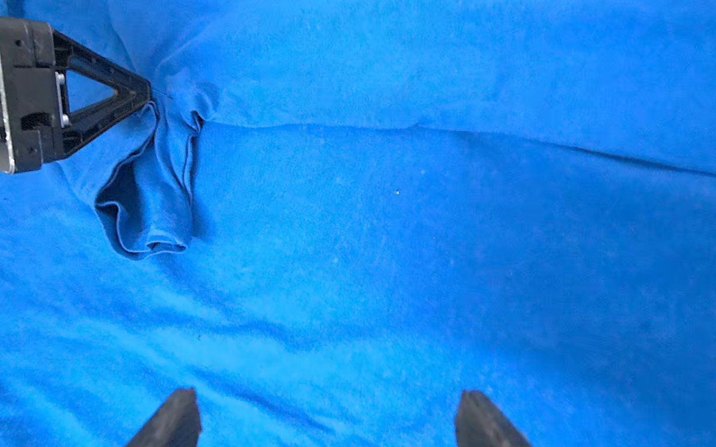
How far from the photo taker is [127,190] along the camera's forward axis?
0.234m

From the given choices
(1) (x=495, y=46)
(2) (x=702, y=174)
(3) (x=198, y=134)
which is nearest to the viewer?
(2) (x=702, y=174)

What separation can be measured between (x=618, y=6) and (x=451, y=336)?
0.162 meters

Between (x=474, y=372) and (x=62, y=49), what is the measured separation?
0.824 feet

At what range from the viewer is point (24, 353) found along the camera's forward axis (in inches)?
10.10

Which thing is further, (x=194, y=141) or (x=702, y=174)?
(x=194, y=141)

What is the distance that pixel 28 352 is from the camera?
0.839 ft

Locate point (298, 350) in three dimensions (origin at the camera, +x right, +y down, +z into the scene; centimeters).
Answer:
(-3.1, 5.9, 20.8)

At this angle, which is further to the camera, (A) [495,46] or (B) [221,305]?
(B) [221,305]

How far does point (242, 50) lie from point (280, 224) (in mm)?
110

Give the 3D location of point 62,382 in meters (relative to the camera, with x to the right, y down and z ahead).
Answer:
(-0.188, 0.093, 0.245)

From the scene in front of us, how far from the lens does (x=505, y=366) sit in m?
0.184

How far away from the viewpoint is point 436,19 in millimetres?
209

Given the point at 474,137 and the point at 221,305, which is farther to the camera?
the point at 221,305

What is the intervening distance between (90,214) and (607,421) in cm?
30.6

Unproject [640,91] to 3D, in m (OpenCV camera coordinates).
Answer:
(0.124, -0.056, 0.183)

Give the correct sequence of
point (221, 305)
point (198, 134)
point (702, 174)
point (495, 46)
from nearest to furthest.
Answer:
point (702, 174), point (495, 46), point (221, 305), point (198, 134)

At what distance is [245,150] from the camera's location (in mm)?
236

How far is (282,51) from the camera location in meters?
0.233

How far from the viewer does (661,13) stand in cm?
18.2

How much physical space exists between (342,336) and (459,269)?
0.212 feet

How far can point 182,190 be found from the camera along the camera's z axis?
236 millimetres

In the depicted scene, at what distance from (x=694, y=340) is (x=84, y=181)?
322 mm
